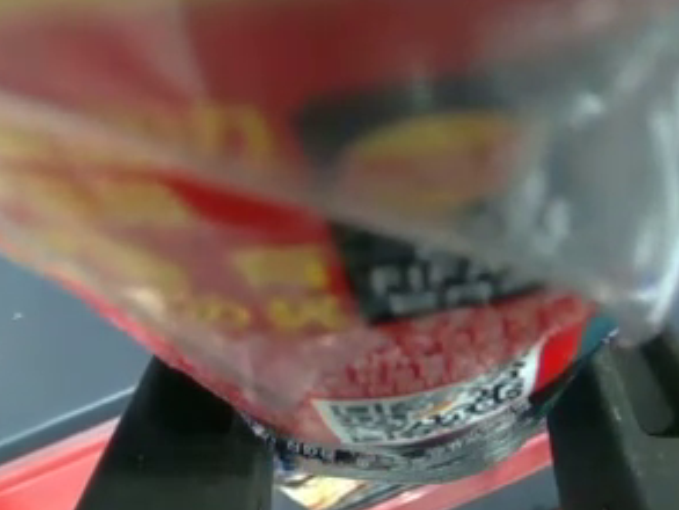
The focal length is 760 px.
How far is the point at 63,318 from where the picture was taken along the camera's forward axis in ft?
0.95

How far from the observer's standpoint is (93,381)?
0.28m

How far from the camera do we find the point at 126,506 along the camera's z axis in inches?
2.91

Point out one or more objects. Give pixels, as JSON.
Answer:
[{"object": "film-wrapped cup noodle", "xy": [364, 258]}]

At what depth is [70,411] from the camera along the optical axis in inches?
10.82

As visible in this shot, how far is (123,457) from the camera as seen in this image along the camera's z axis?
0.259 ft

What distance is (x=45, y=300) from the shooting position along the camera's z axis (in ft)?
0.96

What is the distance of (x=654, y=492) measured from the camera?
2.76 inches
